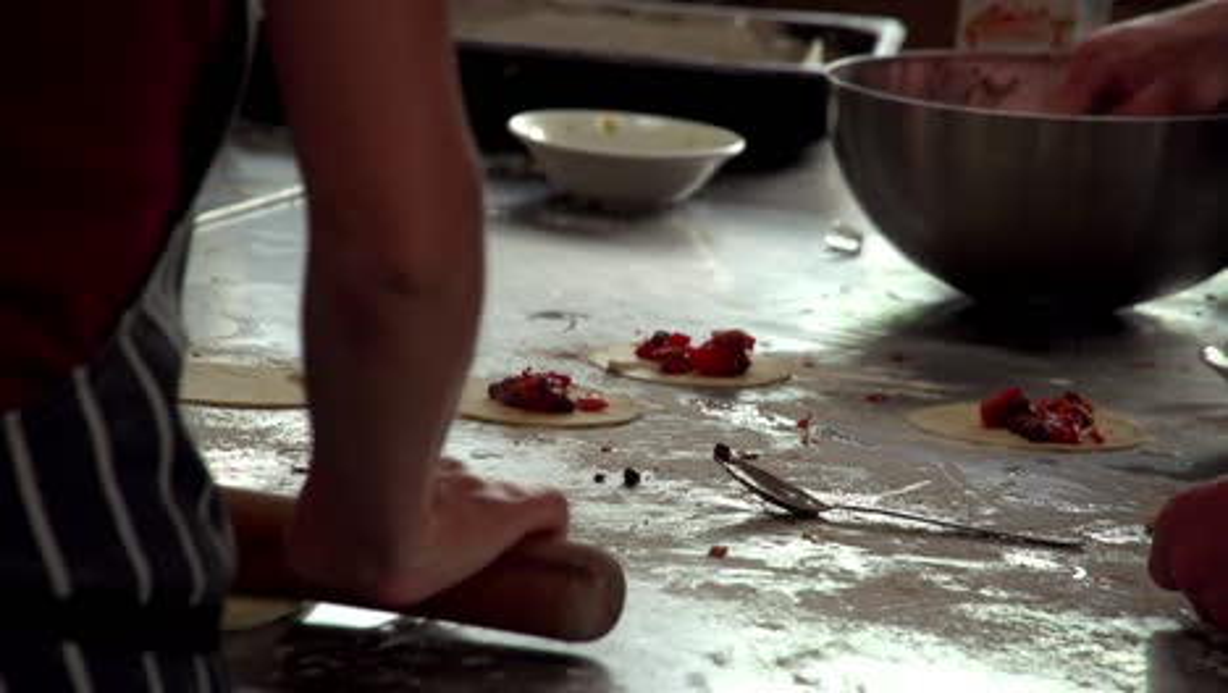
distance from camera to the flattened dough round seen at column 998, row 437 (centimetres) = 193
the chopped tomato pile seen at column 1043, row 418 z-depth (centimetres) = 193
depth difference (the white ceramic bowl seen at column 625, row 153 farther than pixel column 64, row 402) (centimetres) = 118
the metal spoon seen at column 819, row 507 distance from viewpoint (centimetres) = 176
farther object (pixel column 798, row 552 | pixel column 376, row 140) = pixel column 798, row 552
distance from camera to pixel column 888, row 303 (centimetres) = 226
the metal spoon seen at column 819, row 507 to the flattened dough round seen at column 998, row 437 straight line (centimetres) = 20
